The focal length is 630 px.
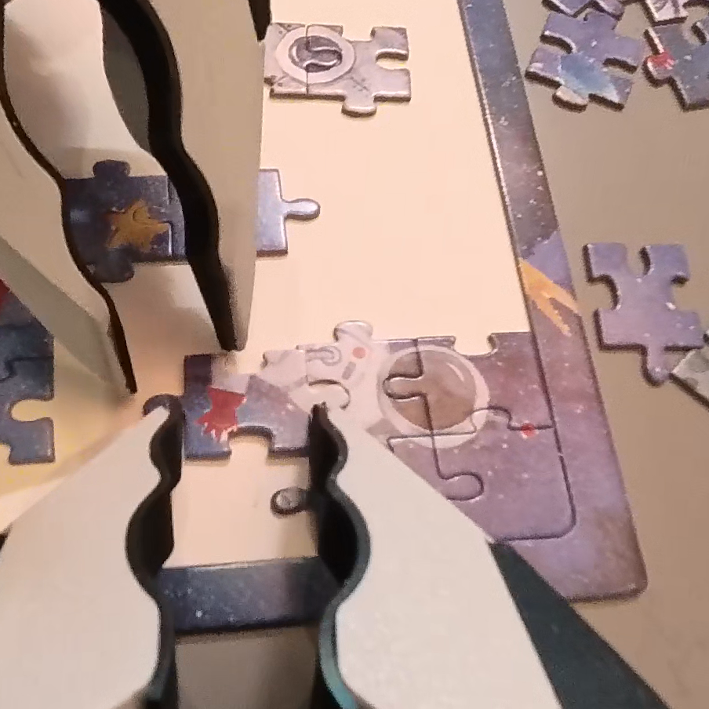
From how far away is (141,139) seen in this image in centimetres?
17.0

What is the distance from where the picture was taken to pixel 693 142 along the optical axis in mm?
223

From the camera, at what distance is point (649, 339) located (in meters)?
0.19

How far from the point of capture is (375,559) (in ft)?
0.29

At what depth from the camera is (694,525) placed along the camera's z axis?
6.54 inches

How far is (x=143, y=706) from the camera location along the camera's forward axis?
2.39 inches

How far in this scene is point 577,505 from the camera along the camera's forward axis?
16.2cm
